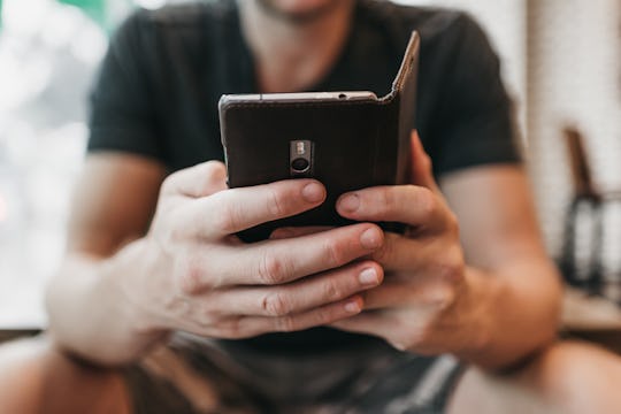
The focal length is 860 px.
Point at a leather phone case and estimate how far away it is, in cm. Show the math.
Pixel: (334, 137)
Opposite edges: (228, 167), (412, 121)
Size in pixels = sqrt((412 - 228)^2 + (167 - 121)^2) = 190 px
True size: about 10.5 cm
Distance = focal length * true size / size in pixels = 860 * 10.5 / 190 = 47.5 cm
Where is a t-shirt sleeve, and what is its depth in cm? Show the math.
Pixel: (473, 106)
Opposite edges: (469, 17), (475, 165)
Size in pixels = sqrt((475 - 469)^2 + (165 - 17)^2) = 148 px
True size: about 14.0 cm
Distance = focal length * true size / size in pixels = 860 * 14.0 / 148 = 81.4 cm
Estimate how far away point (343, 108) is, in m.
0.463
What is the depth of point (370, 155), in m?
0.485
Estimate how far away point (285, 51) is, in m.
0.831
